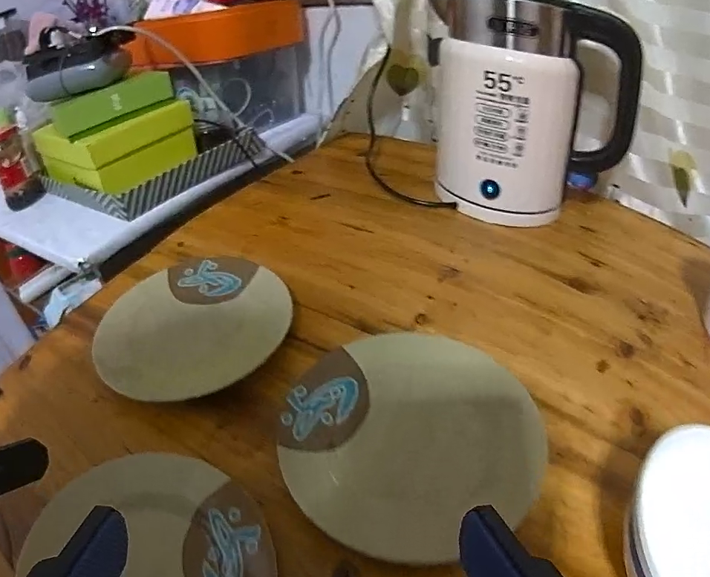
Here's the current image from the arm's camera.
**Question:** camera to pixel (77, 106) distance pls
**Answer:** 45.7 cm.

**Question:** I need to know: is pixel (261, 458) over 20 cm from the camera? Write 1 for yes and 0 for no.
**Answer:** 1

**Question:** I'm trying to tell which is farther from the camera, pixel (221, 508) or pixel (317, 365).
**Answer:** I think pixel (317, 365).

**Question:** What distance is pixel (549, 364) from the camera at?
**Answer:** Roughly 29.9 cm from the viewpoint.

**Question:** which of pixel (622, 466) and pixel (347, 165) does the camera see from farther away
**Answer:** Pixel (347, 165) is further.

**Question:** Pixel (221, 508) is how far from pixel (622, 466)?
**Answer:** That's roughly 24.0 cm.

